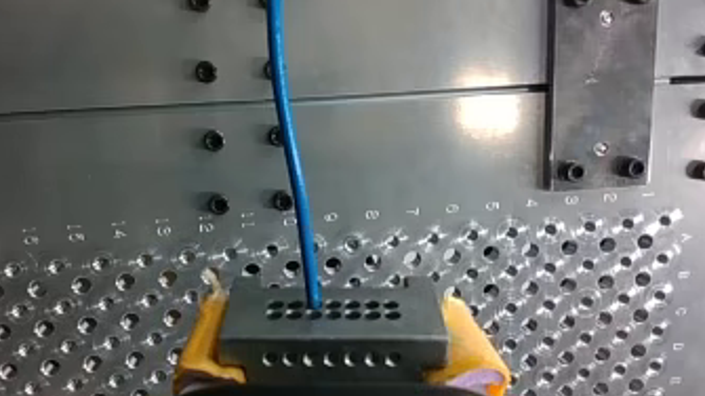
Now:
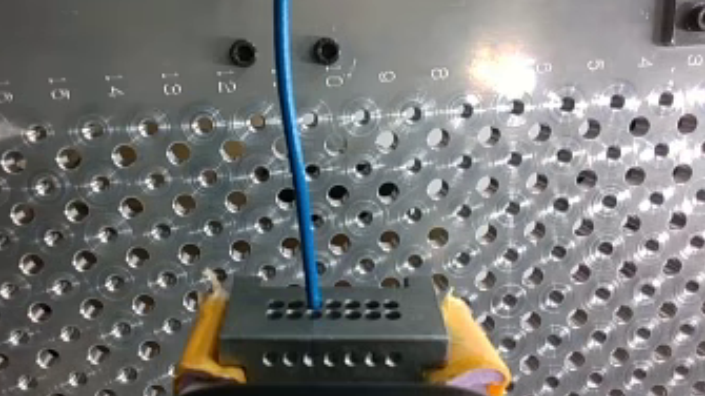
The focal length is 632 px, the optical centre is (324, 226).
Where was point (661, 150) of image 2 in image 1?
[550, 268]
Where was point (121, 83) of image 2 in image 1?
[124, 227]
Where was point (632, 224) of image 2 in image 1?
[531, 325]
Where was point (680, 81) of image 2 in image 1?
[561, 216]
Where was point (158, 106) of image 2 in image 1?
[153, 243]
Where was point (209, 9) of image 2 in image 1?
[192, 171]
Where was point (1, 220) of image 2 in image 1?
[25, 331]
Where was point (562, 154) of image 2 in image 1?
[471, 272]
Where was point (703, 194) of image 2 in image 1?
[587, 301]
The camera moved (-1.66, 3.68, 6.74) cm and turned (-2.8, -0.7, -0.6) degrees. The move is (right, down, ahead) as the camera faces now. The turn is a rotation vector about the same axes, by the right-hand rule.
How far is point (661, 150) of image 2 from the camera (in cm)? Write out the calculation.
In image 1: (550, 268)
Lens distortion: small
Corrected for the turn = (550, 268) rotated by (2.8, 0.7, 0.6) degrees = (558, 240)
Parallax in x = 558 - 661 = -103 px
Pixels from centre = 558 - 324 = 234 px
Depth = (focal length × move right - pixels from centre × move ahead) / parallax = (632 × (-1.66) - 234 × 6.74) / (-103) = (-1049.12 - 1577.16) / (-103) = -2626.28 / (-103) = 25.5 cm
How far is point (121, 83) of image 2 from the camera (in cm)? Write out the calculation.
In image 1: (124, 227)
Lens distortion: small
Corrected for the turn = (124, 227) rotated by (2.8, 0.7, 0.6) degrees = (132, 194)
Parallax in y = 194 - 83 = 111 px
Pixels from centre = 194 - 226 = -32 px
Depth = (focal length × move down - pixels from centre × move ahead) / parallax = (632 × 3.68 - (-32) × 6.74) / 111 = (2325.76 - (-215.68)) / 111 = 2541.44 / 111 = 22.9 cm
